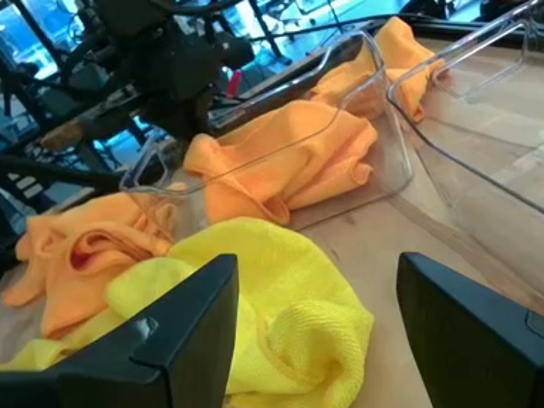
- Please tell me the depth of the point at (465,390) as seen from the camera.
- 7.9 cm or so.
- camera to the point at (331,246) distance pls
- Somewhere near 36.6 cm.
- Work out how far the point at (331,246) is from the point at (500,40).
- It comes to 35.6 cm.
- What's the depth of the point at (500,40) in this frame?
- The camera is 53.0 cm from the point at (500,40).
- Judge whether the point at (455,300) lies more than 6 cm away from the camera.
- Yes
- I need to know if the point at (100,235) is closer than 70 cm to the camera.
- Yes
